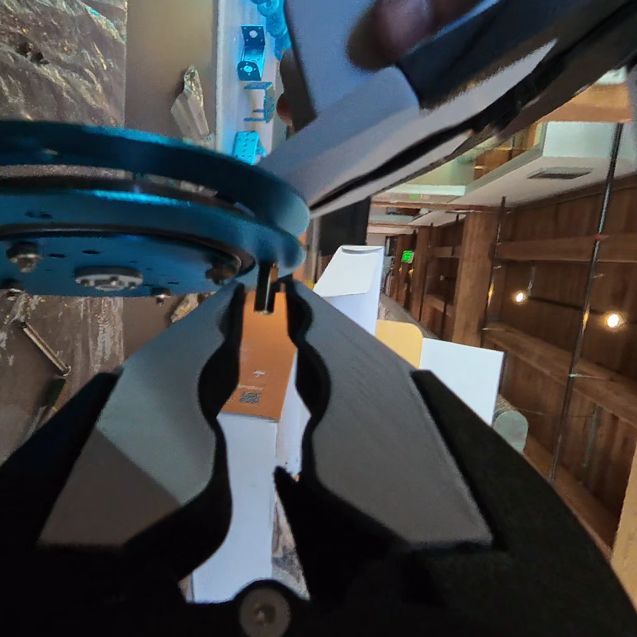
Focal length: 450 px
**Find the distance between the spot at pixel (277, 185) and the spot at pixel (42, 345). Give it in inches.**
About 5.6 inches

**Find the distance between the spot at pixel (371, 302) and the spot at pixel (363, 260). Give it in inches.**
About 5.8 inches

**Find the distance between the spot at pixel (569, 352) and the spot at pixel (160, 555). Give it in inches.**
About 227.5 inches

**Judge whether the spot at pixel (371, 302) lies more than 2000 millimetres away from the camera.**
No

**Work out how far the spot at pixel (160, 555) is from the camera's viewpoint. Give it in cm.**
About 6.3 centimetres

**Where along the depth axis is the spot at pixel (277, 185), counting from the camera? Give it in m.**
About 0.106 metres

